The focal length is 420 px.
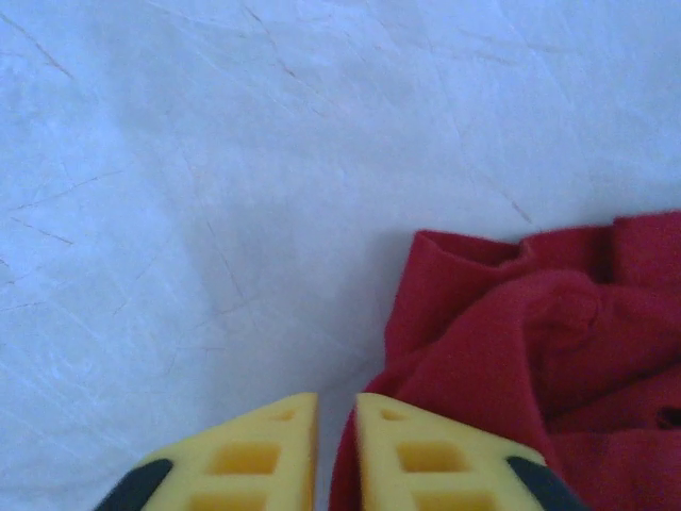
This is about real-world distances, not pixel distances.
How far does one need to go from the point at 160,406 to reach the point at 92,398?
0.74 inches

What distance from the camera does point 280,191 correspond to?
12.8cm

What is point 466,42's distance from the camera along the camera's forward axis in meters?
0.14

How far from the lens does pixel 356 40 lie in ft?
0.43

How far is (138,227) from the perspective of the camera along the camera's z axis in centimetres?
12.0

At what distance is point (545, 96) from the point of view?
14.6cm

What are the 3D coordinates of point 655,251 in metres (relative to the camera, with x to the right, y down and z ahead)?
(0.103, -0.002, 0.132)

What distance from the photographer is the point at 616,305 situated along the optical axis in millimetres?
126

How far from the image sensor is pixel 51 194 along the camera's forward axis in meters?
0.12

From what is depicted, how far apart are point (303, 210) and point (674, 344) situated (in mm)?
121

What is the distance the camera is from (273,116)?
127 mm

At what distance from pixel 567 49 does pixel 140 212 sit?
154mm

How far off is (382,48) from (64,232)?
11.0cm

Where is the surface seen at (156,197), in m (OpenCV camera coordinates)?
(-0.051, -0.017, 0.121)

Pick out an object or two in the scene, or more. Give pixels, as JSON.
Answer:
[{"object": "t-shirt", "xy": [533, 351]}]

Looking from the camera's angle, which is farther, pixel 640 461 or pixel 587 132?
pixel 587 132

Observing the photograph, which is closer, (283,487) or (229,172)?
(283,487)

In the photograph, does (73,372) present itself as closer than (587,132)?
Yes
